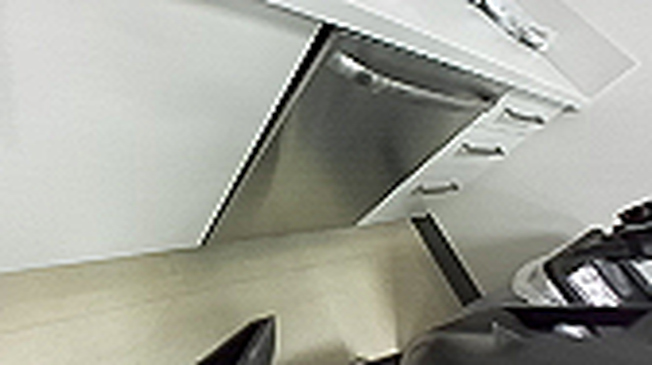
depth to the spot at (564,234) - 130 centimeters
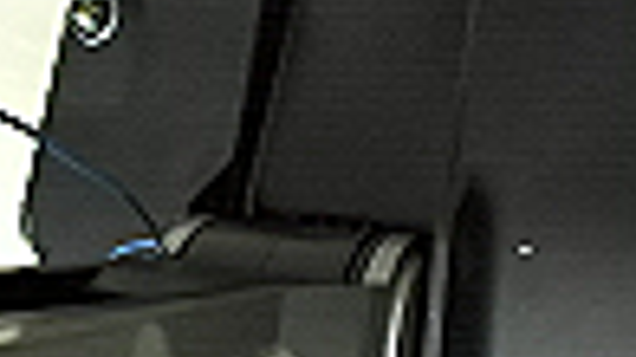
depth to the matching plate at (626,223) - 36 centimeters
